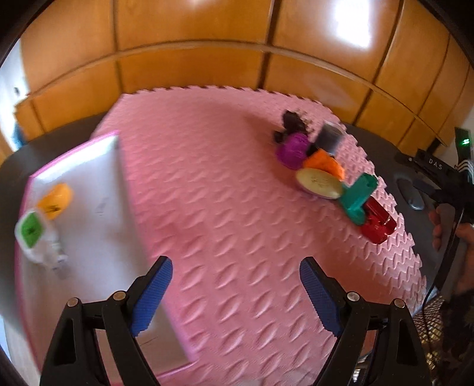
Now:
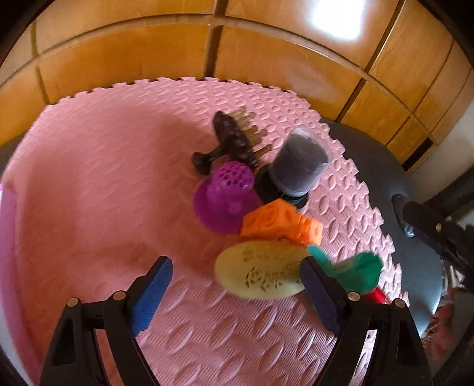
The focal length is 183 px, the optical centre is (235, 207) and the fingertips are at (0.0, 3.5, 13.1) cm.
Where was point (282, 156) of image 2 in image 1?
[320, 136]
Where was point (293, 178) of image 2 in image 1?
[327, 145]
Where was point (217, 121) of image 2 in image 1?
[286, 115]
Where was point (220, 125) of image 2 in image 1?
[287, 117]
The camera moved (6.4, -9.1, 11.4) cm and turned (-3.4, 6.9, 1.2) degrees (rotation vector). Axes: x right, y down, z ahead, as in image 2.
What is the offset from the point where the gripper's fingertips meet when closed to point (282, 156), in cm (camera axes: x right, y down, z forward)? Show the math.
Match in image 1: (320, 136)
Lens distortion: too large to triangulate
Depth ~ 13.8 cm
Right of the camera ~ 3.7 cm
Down from the camera ~ -4.0 cm
From the fingertips = (right, down, depth) - fingertips = (3.7, -4.0, 13.8) - (0.0, 3.5, 13.1) = (3.7, -7.5, 0.7) cm
Would the fingertips close on that exact spot? no
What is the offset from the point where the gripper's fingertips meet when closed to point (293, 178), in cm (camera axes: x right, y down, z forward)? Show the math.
Match in image 1: (327, 145)
Lens distortion: too large to triangulate
Depth ~ 14.0 cm
Right of the camera ~ 4.6 cm
Down from the camera ~ -2.3 cm
From the fingertips = (right, down, depth) - fingertips = (4.6, -2.3, 14.0) - (0.0, 3.5, 13.1) = (4.6, -5.8, 0.9) cm
Would the fingertips close on that exact spot? no
